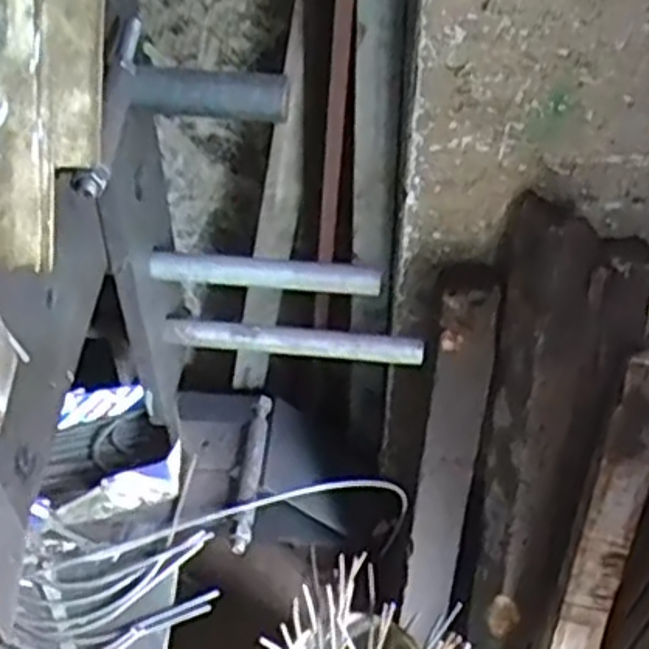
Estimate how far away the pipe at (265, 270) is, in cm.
81.6
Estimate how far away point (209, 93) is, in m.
0.648
